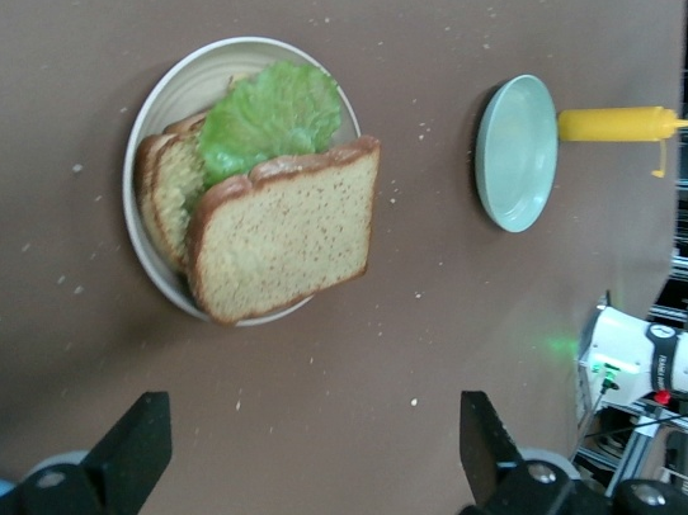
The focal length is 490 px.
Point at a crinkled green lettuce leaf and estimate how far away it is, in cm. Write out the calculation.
Pixel: (283, 112)
Opposite edges: (254, 77), (277, 155)
Apparent size = sqrt((277 - 254)**2 + (155 - 77)**2) = 81 px
Real size ~ 5.0 cm
Depth = focal length * real size / apparent size = 490 * 5.0 / 81 = 30.2 cm
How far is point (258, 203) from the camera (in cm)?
29.8
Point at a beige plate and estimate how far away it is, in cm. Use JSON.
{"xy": [196, 83], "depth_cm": 31.6}
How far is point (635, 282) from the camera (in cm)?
119.6
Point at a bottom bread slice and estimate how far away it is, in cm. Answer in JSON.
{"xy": [277, 235], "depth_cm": 31.9}
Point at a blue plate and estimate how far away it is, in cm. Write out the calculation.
Pixel: (517, 141)
Opposite edges: (511, 231), (521, 75)
Apparent size = sqrt((521 - 511)**2 + (231 - 75)**2) = 156 px
Real size ~ 19.3 cm
Depth = focal length * real size / apparent size = 490 * 19.3 / 156 = 60.6 cm
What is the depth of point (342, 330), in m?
0.454
